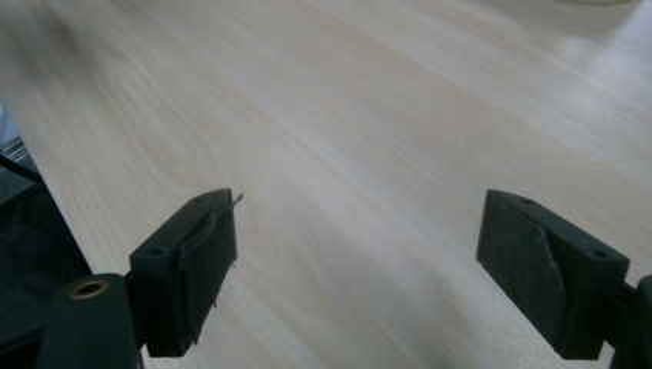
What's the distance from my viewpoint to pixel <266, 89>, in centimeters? 18.8 centimeters
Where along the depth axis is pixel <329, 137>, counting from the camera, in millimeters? 167 millimeters
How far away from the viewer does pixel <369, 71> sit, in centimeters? 18.7 centimeters
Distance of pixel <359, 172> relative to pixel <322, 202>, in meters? 0.022 meters
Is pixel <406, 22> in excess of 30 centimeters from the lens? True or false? False
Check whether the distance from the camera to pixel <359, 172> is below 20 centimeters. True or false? True
